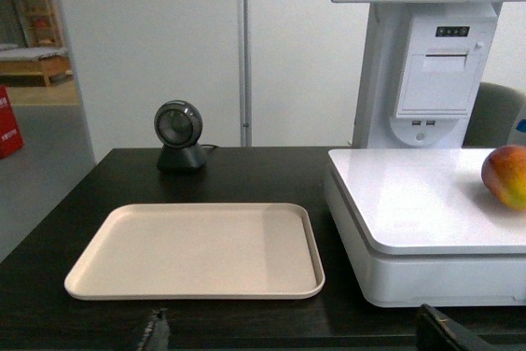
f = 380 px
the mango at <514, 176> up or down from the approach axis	Down.
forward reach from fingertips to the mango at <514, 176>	11.4 in.
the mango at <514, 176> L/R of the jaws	Right.
